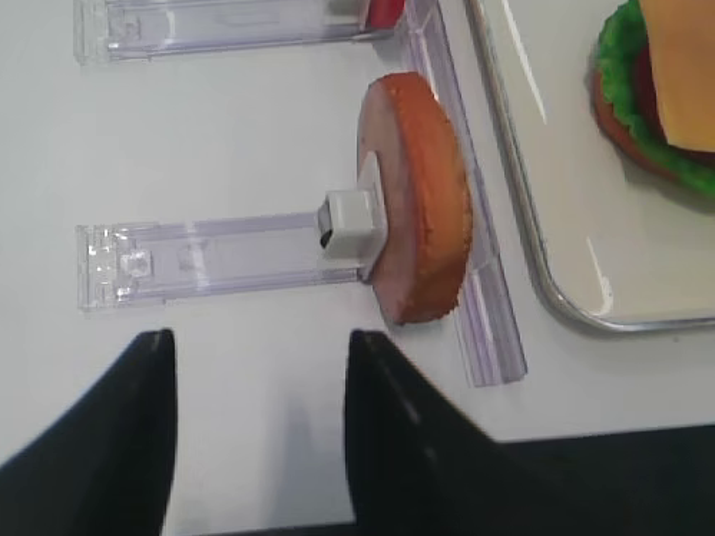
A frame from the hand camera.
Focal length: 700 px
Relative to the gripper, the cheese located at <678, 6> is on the right.
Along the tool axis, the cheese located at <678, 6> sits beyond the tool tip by 8.5in.
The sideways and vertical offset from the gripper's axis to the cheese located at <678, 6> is 7.3in right and 1.4in up.
